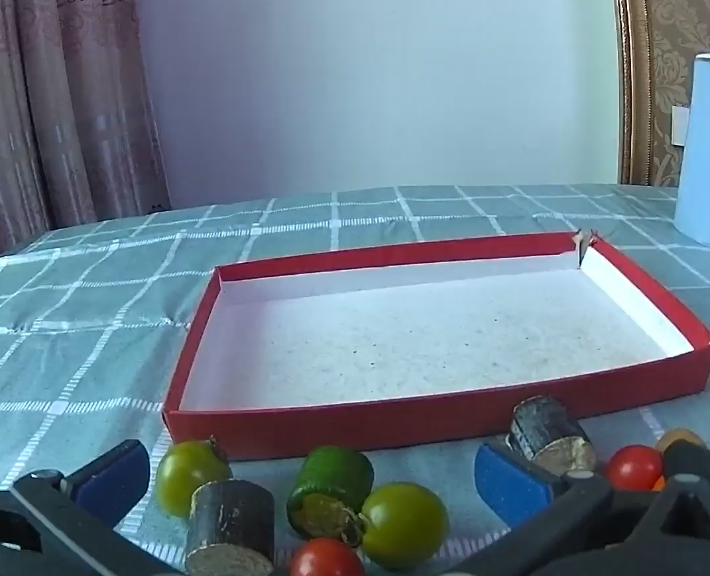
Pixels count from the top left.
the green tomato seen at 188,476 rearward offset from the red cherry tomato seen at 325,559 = 1.4 inches.
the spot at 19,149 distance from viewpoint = 31.9 inches.
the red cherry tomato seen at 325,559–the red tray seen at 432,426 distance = 3.7 inches.
